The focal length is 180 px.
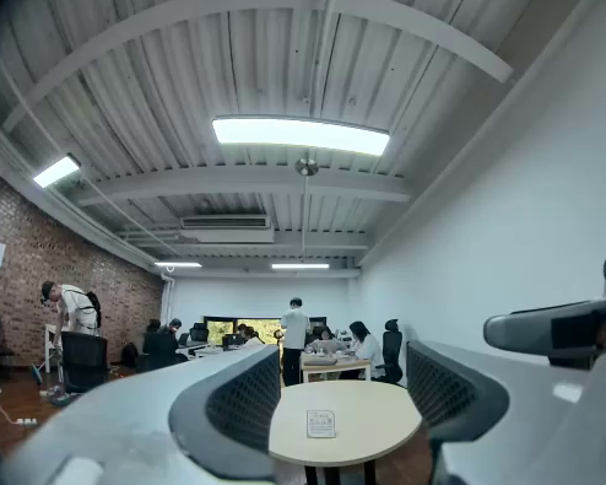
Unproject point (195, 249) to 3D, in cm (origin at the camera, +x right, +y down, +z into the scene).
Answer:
(-264.6, 16.0, 442.1)

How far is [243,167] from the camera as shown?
2051 mm

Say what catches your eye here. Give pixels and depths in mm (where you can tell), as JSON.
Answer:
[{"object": "round beige pedestal table", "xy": [366, 416], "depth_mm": 648}, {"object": "white printed card", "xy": [322, 425]}]

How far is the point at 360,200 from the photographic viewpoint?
260.2cm

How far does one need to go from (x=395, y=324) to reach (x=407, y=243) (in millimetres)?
1143

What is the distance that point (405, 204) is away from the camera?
209.5 cm

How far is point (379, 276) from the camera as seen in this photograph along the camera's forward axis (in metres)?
3.143

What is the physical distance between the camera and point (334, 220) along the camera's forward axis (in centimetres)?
314.4

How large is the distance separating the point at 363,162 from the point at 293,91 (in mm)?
1055

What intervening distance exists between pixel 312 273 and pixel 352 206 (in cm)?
218.1

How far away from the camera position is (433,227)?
1.724 metres

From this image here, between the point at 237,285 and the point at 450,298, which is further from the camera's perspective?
the point at 237,285

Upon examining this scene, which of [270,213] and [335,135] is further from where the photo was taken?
[270,213]

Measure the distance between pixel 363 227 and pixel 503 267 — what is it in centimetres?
252.9

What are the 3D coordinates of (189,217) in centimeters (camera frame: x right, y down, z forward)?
(-173.0, -37.6, 271.1)

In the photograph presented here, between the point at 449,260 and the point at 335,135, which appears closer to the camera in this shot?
the point at 335,135

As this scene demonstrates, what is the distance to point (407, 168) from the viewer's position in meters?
1.915

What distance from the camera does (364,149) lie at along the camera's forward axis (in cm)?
113.8
